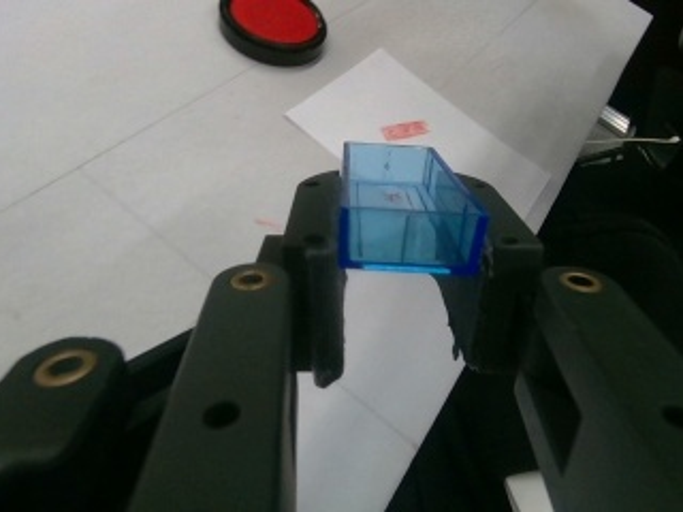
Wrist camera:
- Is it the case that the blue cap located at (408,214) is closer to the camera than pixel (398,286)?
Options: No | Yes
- Yes
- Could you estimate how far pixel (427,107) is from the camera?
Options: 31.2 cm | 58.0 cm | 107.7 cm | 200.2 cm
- 31.2 cm
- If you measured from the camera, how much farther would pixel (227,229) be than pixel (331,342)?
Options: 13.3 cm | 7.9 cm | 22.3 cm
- 13.3 cm
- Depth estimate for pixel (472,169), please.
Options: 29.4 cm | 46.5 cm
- 29.4 cm
